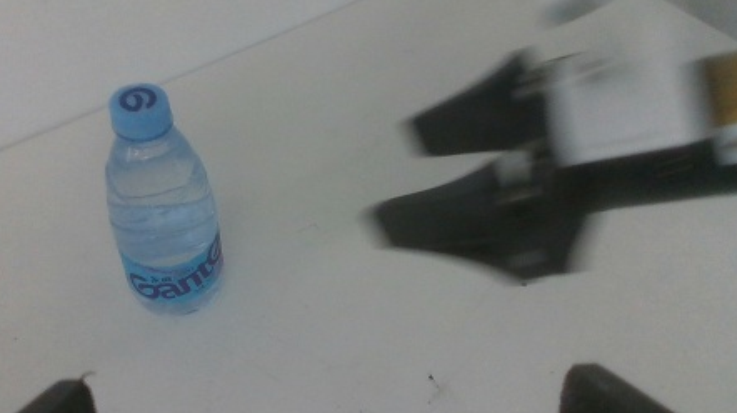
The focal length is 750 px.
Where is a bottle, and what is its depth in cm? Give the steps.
Pixel: (159, 194)
Opposite edges: (109, 211), (208, 186)
Size in pixels = √((208 − 109)² + (211 − 186)²) = 102 px
Physical size ≈ 6.0 cm
Distance from the camera = focal length × physical size / size in pixels = 750 × 6.0 / 102 = 44.1 cm
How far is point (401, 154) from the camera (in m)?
0.609
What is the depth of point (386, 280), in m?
0.528
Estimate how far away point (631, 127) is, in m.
0.274
